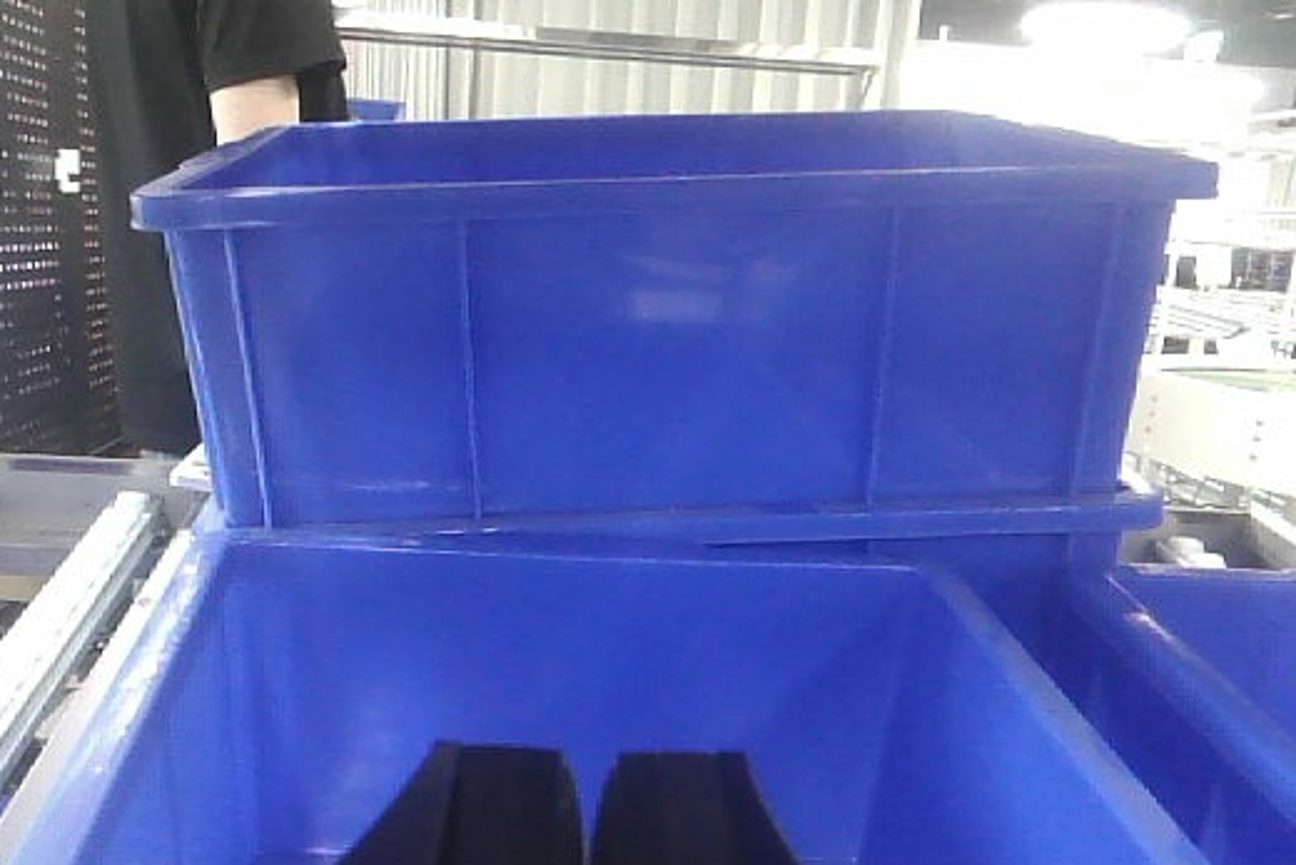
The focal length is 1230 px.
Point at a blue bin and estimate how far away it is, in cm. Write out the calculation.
Location: (464, 322)
Edge pixels: (189, 332), (1150, 303)
Span in pixels = sqrt((1150 - 189)**2 + (332 - 303)**2) = 961 px
True span ~ 42.6 cm
Depth = focal length * true span / span in pixels = 1230 * 42.6 / 961 = 54.5 cm
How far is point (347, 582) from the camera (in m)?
0.554
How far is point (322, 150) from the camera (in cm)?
77.1
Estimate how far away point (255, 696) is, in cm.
56.2
